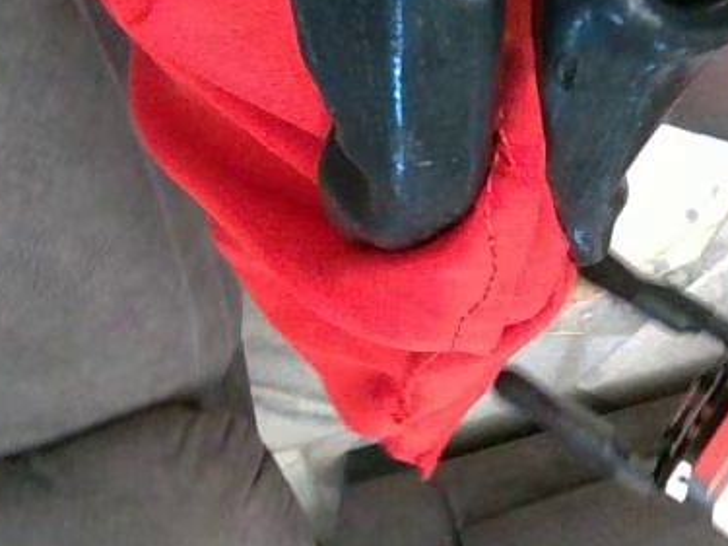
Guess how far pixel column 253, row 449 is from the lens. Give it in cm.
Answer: I'd say 57.0 centimetres.
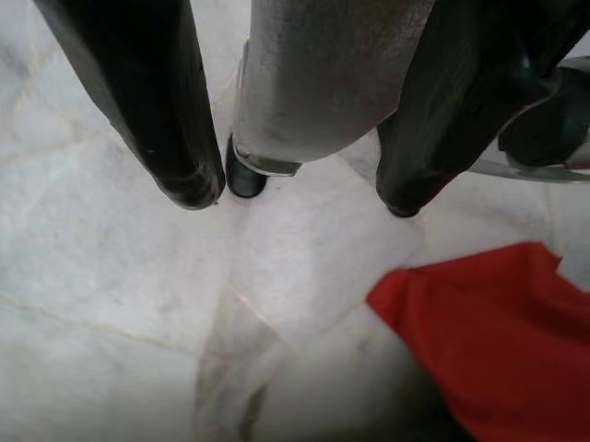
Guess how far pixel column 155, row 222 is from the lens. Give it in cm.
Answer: I'd say 57.7 centimetres.
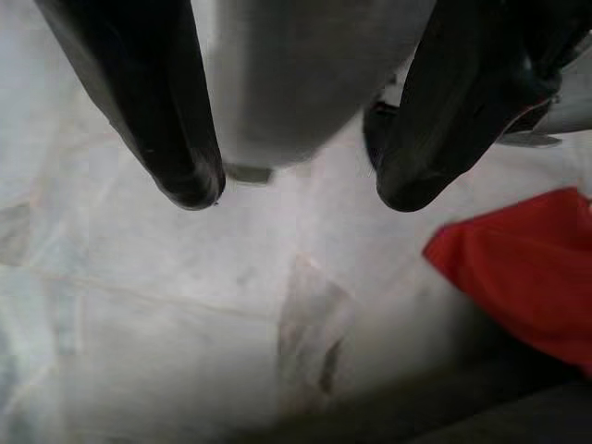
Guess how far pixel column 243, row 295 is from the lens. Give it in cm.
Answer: I'd say 63.3 centimetres.
